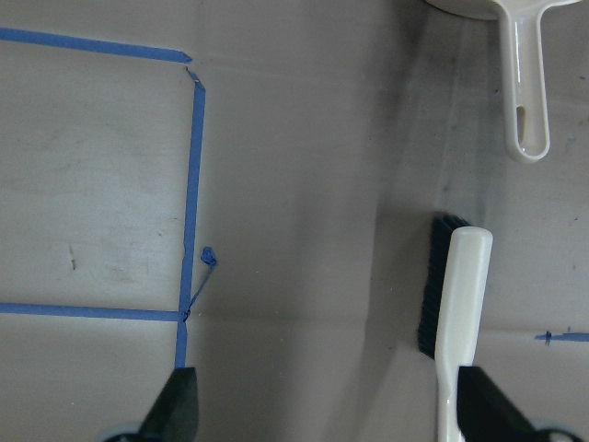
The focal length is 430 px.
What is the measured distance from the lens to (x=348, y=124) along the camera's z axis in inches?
15.85

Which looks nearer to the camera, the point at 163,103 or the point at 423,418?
the point at 163,103

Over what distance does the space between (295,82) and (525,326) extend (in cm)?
35.1

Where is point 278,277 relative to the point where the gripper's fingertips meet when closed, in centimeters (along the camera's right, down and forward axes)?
(-3.1, -0.3, 25.6)

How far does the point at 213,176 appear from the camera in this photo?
1.294ft

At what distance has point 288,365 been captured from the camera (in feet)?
1.41

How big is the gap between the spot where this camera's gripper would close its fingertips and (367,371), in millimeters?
305

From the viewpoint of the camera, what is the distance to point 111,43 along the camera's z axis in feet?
1.20

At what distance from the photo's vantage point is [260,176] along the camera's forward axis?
1.311 ft

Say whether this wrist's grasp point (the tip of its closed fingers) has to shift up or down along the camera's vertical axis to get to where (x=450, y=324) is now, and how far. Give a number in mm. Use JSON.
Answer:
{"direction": "down", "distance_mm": 36}

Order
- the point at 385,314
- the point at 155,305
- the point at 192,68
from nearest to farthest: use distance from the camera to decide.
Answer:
the point at 192,68, the point at 155,305, the point at 385,314

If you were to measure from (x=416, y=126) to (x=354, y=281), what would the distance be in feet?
0.53

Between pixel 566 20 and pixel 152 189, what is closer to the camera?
pixel 152 189

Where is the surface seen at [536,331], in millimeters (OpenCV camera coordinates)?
(258, 121, 461)

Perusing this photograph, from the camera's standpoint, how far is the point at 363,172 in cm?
41.1

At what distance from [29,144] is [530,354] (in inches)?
21.30

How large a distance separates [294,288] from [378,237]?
9.7 cm

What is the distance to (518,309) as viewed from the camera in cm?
45.4

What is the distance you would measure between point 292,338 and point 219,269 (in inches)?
4.00

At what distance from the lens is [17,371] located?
0.40 metres

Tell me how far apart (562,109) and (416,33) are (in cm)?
17.1

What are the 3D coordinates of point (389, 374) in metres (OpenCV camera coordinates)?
(0.096, 0.161, 0.446)

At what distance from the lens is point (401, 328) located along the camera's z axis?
440 mm

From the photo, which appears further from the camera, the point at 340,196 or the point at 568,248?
the point at 568,248

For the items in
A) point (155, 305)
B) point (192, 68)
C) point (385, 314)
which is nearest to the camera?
point (192, 68)

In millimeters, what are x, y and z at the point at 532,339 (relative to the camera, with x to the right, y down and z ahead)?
(254, 129, 461)

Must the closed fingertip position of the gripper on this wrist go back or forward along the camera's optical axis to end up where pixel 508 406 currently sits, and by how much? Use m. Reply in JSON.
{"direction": "back", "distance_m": 0.043}
